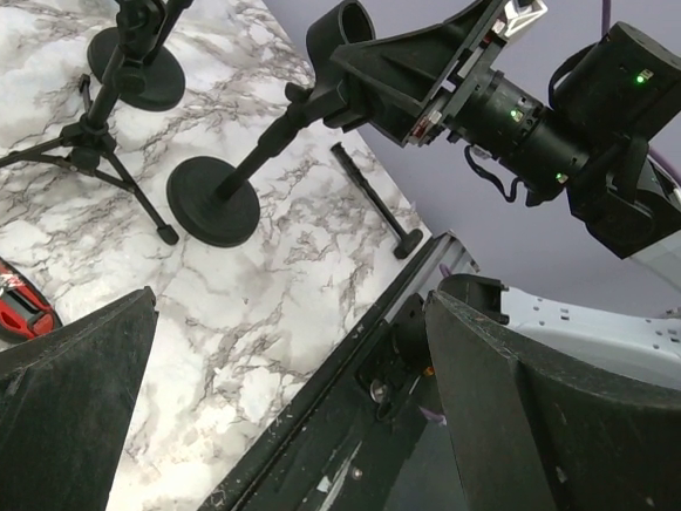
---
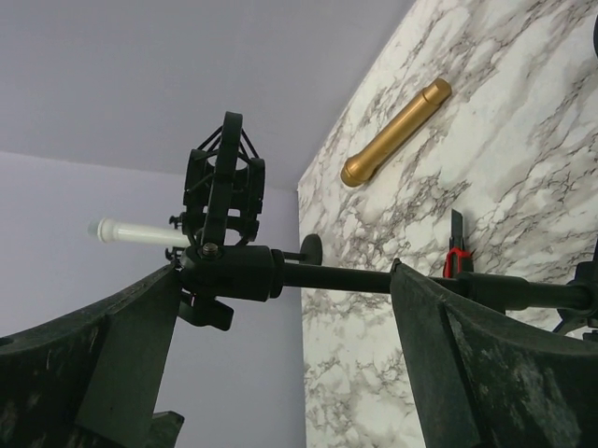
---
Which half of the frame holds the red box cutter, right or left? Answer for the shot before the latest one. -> left
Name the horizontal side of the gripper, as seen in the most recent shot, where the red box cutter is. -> right
